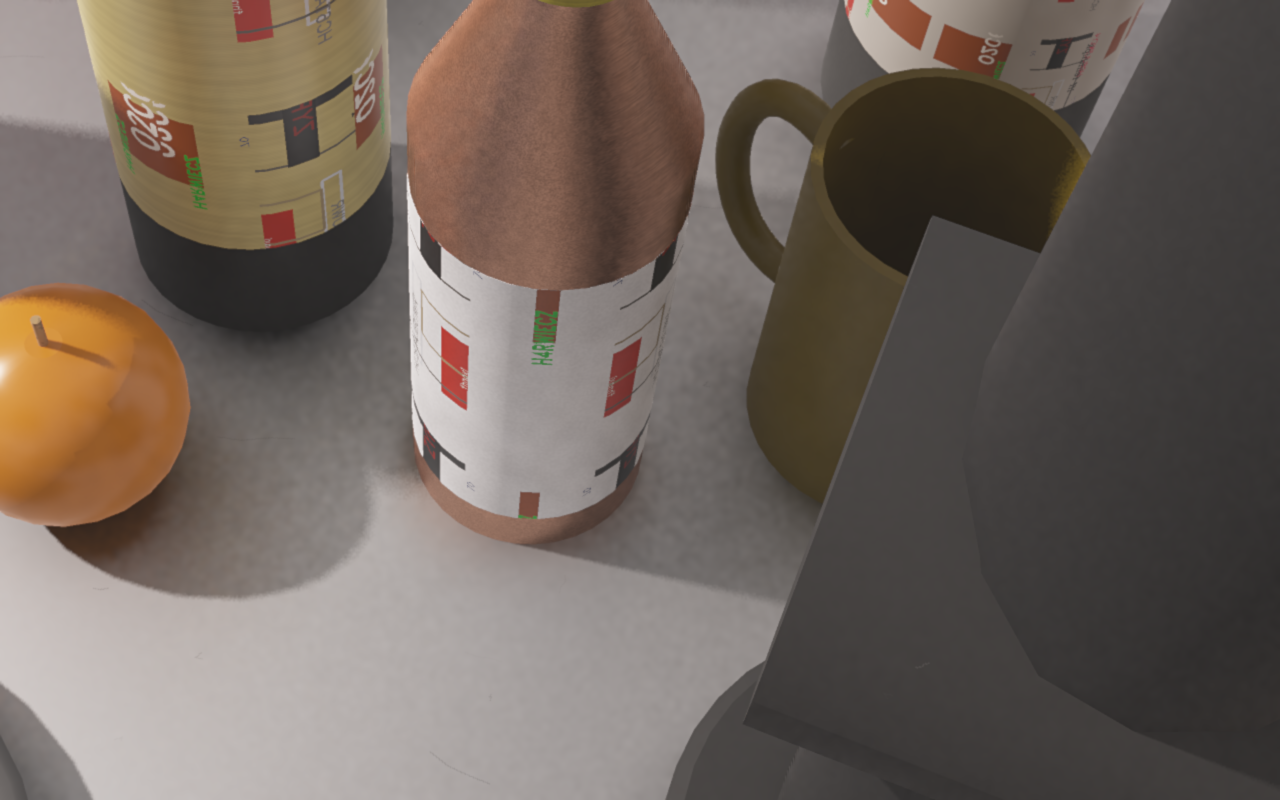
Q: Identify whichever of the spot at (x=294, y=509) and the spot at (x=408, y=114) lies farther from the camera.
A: The spot at (x=294, y=509).
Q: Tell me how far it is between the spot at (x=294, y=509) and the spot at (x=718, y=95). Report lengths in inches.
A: 8 inches.
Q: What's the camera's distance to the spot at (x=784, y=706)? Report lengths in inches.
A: 11 inches.
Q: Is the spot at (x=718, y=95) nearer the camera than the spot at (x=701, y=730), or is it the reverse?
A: The spot at (x=701, y=730).
